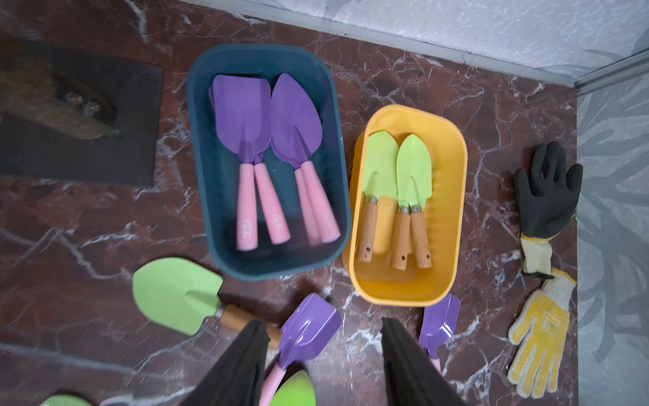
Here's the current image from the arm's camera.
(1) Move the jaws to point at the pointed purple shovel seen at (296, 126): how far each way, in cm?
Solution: left by 3.6, up by 3.5
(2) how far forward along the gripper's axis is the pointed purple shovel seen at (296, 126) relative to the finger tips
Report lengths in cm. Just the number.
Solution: 25.6
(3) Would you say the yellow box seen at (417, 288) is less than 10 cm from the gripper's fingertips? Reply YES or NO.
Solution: NO
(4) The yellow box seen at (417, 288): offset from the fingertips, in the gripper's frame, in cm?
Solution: right by 14.1, down by 17.2, forward by 18.5
